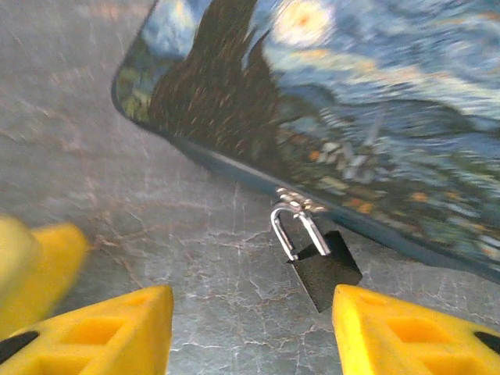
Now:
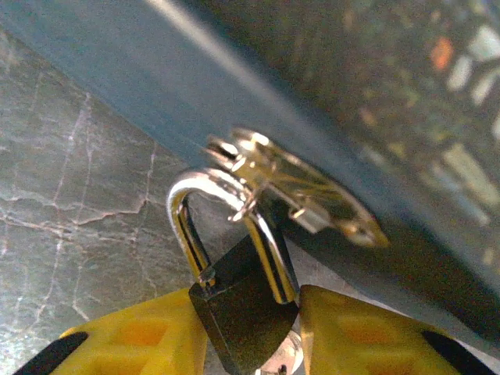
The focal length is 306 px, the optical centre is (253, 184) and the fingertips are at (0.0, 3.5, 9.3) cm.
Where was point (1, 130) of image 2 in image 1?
[208, 205]
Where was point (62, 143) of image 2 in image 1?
[231, 205]
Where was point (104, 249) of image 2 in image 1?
[258, 252]
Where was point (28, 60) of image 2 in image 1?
[212, 173]
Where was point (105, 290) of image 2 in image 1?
[262, 272]
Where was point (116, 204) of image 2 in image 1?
[259, 229]
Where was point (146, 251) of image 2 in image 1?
[278, 250]
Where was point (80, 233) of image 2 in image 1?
[246, 245]
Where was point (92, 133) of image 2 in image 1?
[242, 198]
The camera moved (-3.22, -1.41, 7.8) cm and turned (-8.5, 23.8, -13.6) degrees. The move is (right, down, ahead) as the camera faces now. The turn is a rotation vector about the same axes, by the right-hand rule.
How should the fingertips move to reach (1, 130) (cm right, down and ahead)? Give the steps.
Match in image 1: (208, 205)
Lens distortion: small
Corrected for the turn = (208, 205) rotated by (8.5, -23.8, 13.6) degrees = (62, 129)
Shift in x = 62 - 1 = 61 px
Pixels from centre = 62 - 253 = -191 px
Depth = (focal length * move right - pixels from centre * move ahead) / shift = (306 * (-3.22) - (-191) * 7.8) / 61 = (-985.32 - (-1489.8)) / 61 = 504.48 / 61 = 8.3 cm
Right of the camera = (x - centre x) * depth / focal length = (1 - 253) * 8.3 / 306 = -6.8 cm
Down from the camera = (y - centre y) * depth / focal length = (130 - 184) * 8.3 / 306 = -1.5 cm
From the fingertips = (right, down, depth) - fingertips = (-6.8, -1.5, 8.3) - (0.0, 3.5, 9.3) = (-6.8, -5.0, -1.0) cm
Would closing now pinch that exact spot? no
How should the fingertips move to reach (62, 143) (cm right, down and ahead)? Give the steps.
Match in image 1: (231, 205)
Lens distortion: small, but there's too little parallax to triangulate reliably
Depth by eye ≈ 8.2 cm
Right of the camera = (x - centre x) * depth / focal length = (62 - 253) * 8.2 / 306 = -5.1 cm
Down from the camera = (y - centre y) * depth / focal length = (143 - 184) * 8.2 / 306 = -1.1 cm
From the fingertips = (right, down, depth) - fingertips = (-5.1, -1.1, 8.2) - (0.0, 3.5, 9.3) = (-5.1, -4.6, -1.1) cm
Would closing now pinch that exact spot? no
